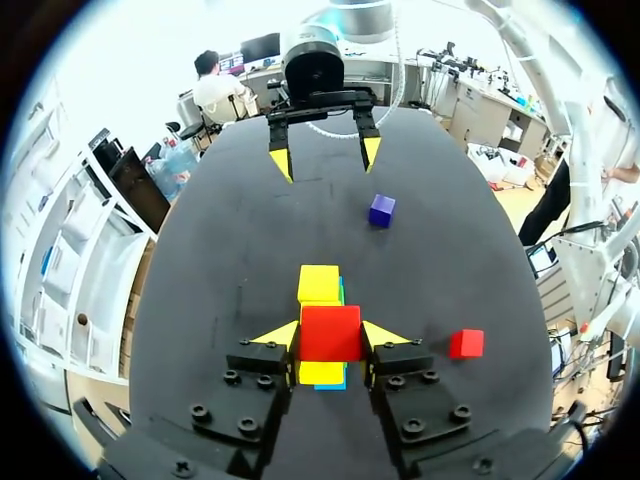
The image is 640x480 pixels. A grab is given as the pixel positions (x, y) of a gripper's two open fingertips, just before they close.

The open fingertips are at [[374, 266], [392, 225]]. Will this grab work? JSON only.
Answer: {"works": false, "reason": "finger_hits_object"}

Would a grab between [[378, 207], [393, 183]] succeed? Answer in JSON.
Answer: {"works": false, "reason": "finger_hits_object"}

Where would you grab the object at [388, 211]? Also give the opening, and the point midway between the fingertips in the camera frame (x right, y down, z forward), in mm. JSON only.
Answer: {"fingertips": [[365, 209], [397, 220]], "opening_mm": 51, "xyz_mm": [76, -44, 302]}

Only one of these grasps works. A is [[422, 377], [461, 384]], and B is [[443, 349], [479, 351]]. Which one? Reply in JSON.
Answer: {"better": "B", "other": "misses"}

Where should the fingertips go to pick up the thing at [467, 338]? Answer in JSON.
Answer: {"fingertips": [[448, 315], [477, 372]]}

